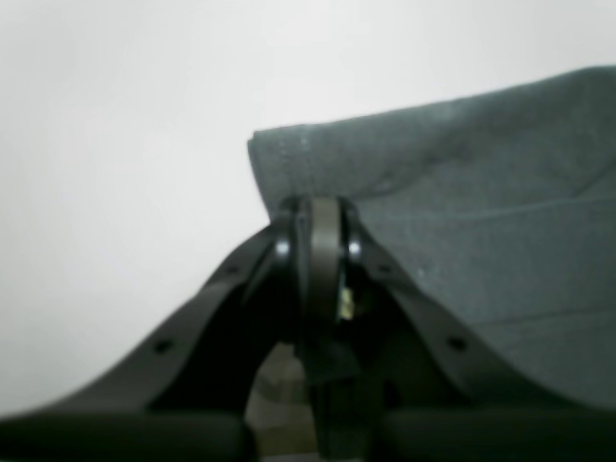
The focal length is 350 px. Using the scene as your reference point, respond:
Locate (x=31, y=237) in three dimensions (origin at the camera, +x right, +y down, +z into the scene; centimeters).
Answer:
(-10.5, 0.2, 13.4)

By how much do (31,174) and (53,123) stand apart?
22mm

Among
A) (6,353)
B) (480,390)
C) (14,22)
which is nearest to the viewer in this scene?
(480,390)

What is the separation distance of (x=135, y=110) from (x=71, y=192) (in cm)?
4.0

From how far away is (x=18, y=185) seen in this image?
12.4 cm

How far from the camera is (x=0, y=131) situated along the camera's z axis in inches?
4.57

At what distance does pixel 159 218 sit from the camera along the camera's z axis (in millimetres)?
127

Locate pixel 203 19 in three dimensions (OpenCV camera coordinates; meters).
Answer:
(-0.031, -0.062, 0.103)

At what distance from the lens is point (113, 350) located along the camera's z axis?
0.527 ft

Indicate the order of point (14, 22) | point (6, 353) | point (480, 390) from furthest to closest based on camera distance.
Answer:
1. point (6, 353)
2. point (14, 22)
3. point (480, 390)

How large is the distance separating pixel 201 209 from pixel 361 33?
0.259 feet

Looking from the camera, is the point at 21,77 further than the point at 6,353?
No

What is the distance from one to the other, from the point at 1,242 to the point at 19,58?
0.072 metres

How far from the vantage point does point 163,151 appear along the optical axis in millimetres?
116

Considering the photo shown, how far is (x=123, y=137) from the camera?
0.374ft

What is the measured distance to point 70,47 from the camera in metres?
0.104

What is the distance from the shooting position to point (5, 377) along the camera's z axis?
173 mm

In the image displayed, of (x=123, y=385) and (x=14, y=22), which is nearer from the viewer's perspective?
(x=123, y=385)

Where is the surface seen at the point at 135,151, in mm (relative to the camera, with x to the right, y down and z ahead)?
(-57, -26, 116)

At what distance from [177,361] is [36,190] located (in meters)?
0.105

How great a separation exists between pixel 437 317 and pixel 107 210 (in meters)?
0.115

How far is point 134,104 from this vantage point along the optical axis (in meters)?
0.110
